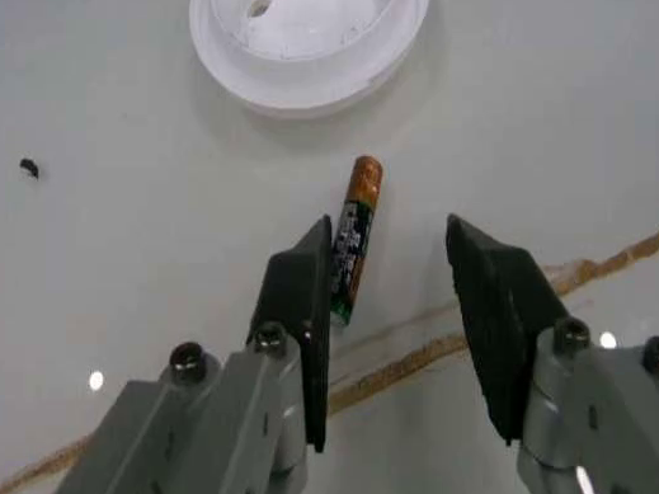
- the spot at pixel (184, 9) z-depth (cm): 16.3
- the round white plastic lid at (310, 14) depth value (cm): 14.9
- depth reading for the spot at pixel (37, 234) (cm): 13.4
